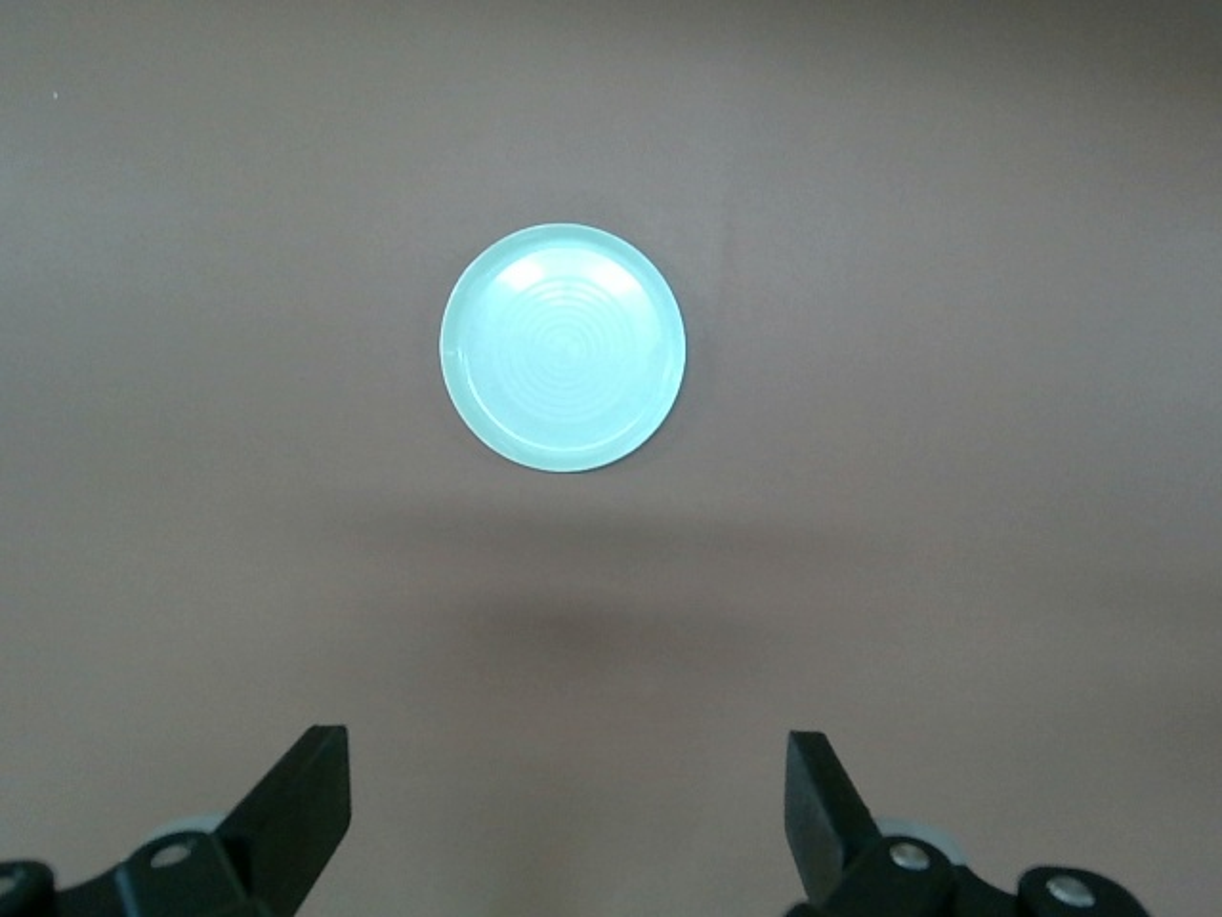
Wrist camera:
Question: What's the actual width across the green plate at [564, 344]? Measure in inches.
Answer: 7.4 in

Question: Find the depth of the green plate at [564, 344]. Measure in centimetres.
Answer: 57.4 cm

